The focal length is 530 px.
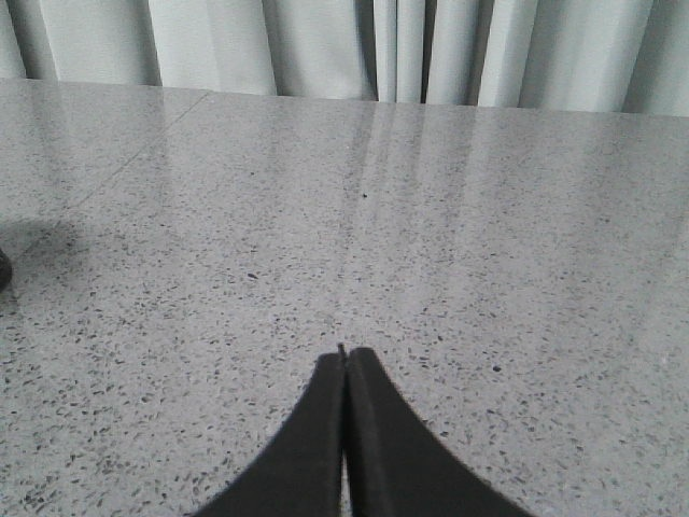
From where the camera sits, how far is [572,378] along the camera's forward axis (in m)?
0.217

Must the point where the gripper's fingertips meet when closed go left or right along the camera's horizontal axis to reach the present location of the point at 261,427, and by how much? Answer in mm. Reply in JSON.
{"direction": "left", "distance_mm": 32}

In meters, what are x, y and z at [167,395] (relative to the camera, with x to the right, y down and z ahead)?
(-0.069, 0.056, 0.201)

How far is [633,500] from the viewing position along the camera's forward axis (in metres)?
0.171

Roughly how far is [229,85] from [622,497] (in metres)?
0.531

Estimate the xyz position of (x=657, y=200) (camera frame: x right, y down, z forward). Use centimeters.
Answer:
(21.7, -3.3, 37.5)

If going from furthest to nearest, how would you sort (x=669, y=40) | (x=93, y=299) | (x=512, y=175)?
1. (x=669, y=40)
2. (x=512, y=175)
3. (x=93, y=299)

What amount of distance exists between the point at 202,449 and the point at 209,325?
67 millimetres

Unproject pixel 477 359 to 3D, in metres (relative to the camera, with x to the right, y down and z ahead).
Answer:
(0.055, 0.048, 0.225)

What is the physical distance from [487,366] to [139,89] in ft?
1.642

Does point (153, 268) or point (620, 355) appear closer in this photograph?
point (620, 355)

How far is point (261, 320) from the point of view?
24.2cm

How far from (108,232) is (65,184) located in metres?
0.082

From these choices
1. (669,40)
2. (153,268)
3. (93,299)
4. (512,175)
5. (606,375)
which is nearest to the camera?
(606,375)

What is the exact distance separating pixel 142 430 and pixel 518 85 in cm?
54.1

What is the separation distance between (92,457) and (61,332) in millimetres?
73

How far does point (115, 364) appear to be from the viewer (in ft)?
0.703

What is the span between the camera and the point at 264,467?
7.2 centimetres

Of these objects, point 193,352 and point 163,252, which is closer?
point 193,352

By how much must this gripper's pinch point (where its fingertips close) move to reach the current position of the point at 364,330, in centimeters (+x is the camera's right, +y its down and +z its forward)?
(0.7, 0.6, 12.1)

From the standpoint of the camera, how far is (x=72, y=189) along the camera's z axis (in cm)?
35.4

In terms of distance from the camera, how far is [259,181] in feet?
1.246

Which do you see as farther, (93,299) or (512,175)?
(512,175)

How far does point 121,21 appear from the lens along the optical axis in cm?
57.1

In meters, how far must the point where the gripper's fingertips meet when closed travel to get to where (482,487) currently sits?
0.054

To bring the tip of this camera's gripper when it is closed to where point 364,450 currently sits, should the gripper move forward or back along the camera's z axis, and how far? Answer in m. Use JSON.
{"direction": "back", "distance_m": 0.041}

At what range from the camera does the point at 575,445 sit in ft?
0.618
